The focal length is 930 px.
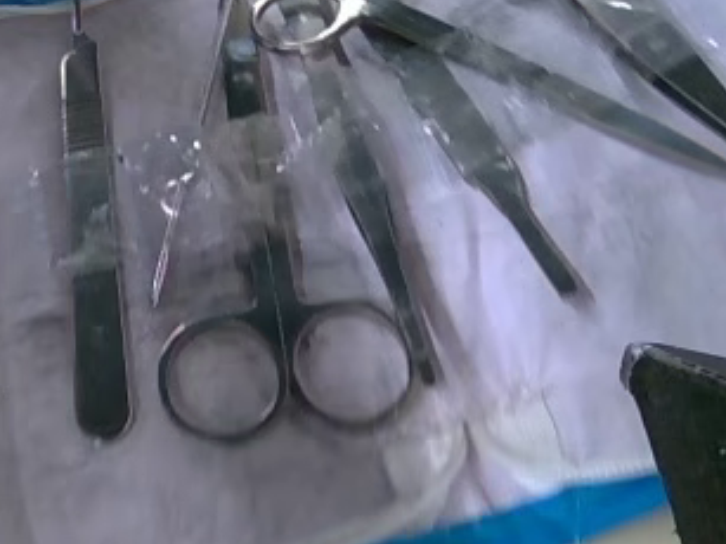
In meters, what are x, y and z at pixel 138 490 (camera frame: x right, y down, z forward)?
(-0.036, 0.035, 0.145)

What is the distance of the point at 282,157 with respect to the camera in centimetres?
18.8

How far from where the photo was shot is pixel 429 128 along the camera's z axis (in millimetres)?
191

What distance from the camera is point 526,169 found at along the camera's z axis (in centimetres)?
18.3

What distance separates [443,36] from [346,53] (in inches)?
0.82

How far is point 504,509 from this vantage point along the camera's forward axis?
5.68 inches

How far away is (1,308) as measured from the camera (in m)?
0.167

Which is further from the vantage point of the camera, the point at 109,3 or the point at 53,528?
the point at 109,3

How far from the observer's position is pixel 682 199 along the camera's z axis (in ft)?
0.584

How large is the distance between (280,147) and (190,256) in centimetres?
3.2

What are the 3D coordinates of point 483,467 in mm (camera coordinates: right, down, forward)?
(18, 31, 148)

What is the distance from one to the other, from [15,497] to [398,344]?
0.069m

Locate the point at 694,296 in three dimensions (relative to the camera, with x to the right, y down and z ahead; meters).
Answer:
(0.054, 0.004, 0.165)

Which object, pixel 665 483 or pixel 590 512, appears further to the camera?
pixel 590 512

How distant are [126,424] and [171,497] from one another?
0.052 ft

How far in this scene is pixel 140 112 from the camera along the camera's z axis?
19.8 centimetres

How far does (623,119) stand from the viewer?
0.623 feet

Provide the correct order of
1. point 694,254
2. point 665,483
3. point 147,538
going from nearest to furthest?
point 665,483, point 147,538, point 694,254

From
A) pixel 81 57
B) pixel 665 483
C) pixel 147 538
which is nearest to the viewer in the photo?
pixel 665 483

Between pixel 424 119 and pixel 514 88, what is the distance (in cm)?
1.9

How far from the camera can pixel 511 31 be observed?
20.7 centimetres

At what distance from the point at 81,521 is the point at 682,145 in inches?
5.10

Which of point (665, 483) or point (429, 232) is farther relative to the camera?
point (429, 232)
